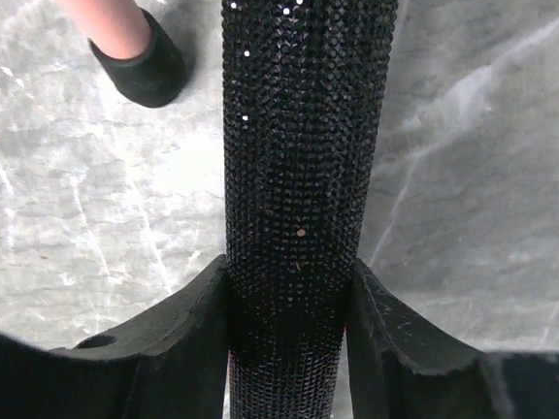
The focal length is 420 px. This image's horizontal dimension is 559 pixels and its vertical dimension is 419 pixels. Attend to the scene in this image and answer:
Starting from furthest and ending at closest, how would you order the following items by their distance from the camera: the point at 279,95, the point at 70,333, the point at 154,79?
the point at 70,333 → the point at 154,79 → the point at 279,95

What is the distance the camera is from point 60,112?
0.464ft

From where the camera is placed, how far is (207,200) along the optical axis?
14.8cm

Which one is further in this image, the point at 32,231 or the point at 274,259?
the point at 32,231

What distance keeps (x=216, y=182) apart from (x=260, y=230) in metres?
0.04

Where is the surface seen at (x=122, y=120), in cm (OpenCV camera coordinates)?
(-5.0, -2.9, 14.0)

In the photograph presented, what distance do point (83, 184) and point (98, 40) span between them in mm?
69

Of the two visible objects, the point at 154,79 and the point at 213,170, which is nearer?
the point at 154,79

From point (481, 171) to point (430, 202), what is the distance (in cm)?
1.9

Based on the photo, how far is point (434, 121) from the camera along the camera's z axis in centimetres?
12.5

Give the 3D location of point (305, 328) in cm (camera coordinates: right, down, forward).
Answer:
(0.7, 3.4, 11.7)

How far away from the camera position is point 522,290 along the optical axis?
0.15m

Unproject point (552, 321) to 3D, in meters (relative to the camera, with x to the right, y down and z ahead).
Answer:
(0.104, 0.043, 0.150)

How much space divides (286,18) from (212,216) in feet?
0.27

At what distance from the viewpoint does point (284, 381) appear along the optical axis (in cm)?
12.6

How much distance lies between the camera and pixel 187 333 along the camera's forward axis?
3.22 inches

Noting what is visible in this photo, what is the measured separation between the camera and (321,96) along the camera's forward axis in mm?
88

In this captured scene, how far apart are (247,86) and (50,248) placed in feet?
0.39

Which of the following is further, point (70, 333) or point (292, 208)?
point (70, 333)

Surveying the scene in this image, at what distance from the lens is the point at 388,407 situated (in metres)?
0.06

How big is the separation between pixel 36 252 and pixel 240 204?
10.6 cm

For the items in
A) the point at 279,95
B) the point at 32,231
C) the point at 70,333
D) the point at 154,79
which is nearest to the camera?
the point at 279,95

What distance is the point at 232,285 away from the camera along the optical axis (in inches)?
4.67
